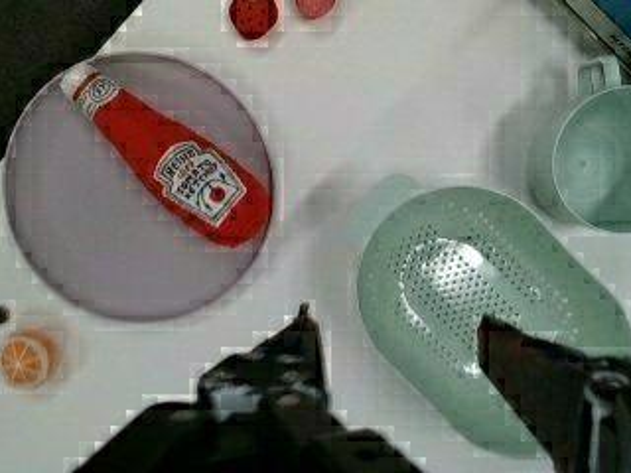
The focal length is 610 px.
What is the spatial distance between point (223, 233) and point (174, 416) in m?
0.412

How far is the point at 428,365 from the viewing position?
54.7 cm

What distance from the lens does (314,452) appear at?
0.283 feet

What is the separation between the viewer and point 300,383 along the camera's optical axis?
4.66 inches

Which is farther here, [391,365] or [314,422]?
[391,365]

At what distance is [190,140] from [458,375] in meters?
0.313

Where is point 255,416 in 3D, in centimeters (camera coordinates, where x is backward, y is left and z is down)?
(-10.8, 1.1, 3.2)

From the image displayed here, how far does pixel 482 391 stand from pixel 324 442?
49.0cm

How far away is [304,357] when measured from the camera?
131 mm

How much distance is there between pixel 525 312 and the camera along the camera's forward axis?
55.7 cm

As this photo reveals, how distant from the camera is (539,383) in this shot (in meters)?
0.152

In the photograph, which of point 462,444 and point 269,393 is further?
point 462,444

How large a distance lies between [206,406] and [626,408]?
78 mm

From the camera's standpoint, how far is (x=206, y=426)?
0.336 feet

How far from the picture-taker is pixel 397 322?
0.548m

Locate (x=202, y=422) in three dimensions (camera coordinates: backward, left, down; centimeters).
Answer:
(-10.2, 1.9, 3.1)

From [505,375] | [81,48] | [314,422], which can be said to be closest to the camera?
[314,422]

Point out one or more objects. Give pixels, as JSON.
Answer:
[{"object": "red ketchup bottle", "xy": [174, 164]}]
